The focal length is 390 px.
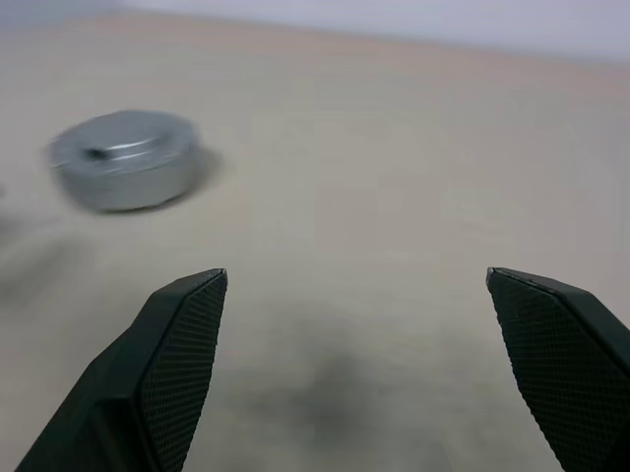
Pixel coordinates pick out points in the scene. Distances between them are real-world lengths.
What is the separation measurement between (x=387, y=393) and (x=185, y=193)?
0.557ft

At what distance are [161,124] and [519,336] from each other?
221 mm

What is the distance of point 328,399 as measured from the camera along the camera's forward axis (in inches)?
5.45

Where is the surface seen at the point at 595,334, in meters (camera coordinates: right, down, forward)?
(0.049, 0.017, 0.066)

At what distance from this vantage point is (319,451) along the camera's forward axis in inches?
4.86

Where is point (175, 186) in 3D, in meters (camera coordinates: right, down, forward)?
(-0.081, -0.030, 0.234)

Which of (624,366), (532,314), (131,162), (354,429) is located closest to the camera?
(624,366)

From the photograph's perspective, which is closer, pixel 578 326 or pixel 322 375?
pixel 578 326

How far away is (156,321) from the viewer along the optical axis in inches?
2.76

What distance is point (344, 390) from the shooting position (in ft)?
0.46

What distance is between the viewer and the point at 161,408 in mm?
64

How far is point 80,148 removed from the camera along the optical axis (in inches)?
8.80

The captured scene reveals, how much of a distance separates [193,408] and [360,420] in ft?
0.24

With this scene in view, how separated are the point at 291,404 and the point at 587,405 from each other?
0.304 ft

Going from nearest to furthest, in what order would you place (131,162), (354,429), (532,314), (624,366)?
(624,366), (532,314), (354,429), (131,162)

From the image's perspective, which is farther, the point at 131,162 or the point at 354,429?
the point at 131,162

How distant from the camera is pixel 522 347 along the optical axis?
0.09 m

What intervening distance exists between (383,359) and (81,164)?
0.629ft

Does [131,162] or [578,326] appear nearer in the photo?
[578,326]

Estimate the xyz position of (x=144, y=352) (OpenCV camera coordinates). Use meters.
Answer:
(-0.027, 0.019, 0.064)

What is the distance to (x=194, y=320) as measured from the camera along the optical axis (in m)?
0.08

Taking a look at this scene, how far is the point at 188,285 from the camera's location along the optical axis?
84 millimetres
